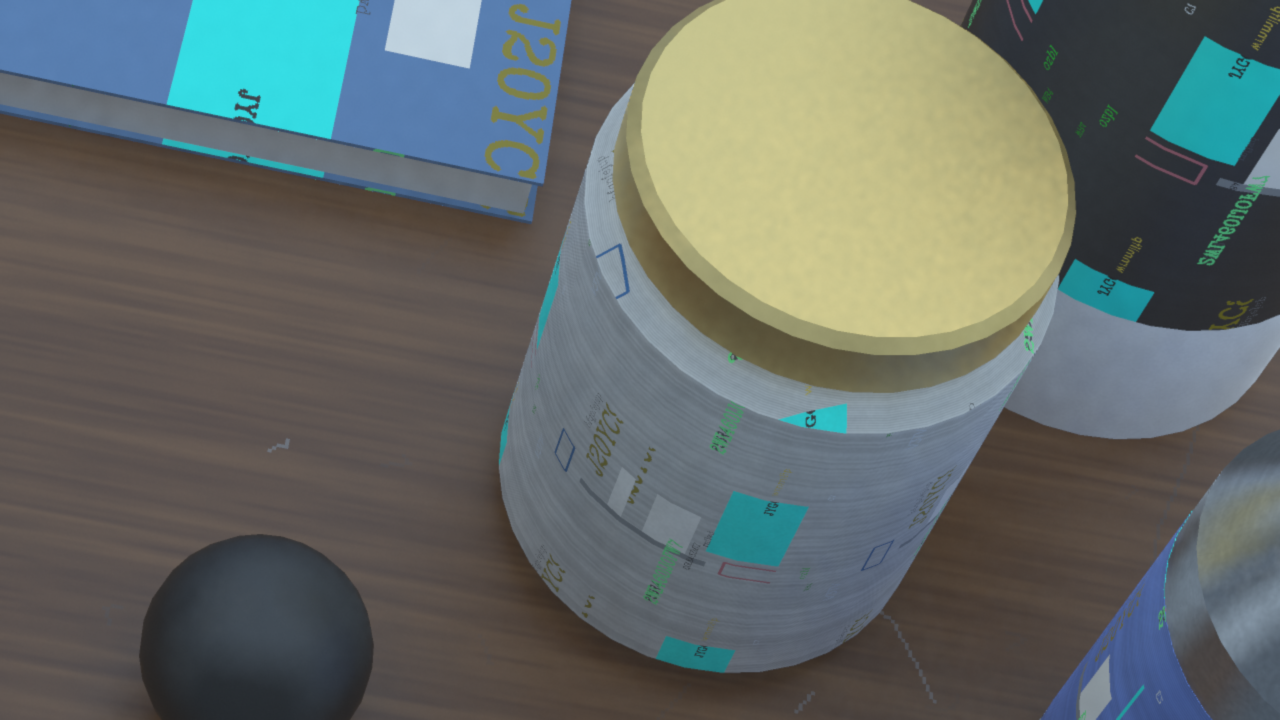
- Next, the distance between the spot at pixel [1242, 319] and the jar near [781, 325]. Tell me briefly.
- Best guess: 14.2cm.
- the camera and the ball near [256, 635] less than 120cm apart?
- Yes.
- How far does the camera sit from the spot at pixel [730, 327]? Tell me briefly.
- Around 44.3cm.
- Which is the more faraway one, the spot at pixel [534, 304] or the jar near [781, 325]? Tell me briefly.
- It would be the spot at pixel [534, 304].
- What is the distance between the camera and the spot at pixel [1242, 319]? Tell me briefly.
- It's 54.4cm away.
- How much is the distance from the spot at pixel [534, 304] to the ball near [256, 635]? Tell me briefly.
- About 11.9cm apart.
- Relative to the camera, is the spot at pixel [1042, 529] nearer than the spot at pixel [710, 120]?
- No.
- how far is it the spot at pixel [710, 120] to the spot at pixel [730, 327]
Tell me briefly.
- I'd say 3.6cm.
